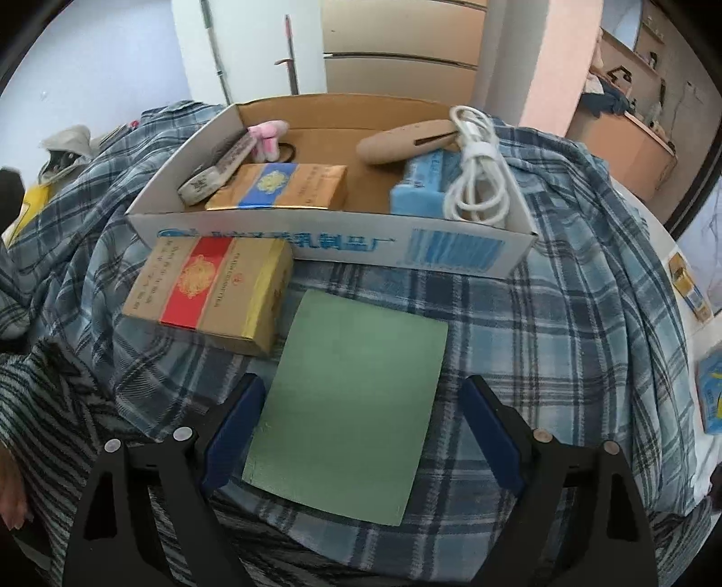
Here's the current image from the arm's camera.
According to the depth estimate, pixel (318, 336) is 12.5 cm from the camera.
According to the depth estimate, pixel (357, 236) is 13.1 cm from the camera.
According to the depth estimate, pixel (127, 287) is 13.7 cm from the camera.
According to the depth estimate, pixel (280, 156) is 21.2 cm from the camera.
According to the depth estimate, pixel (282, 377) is 11.6 cm from the camera.
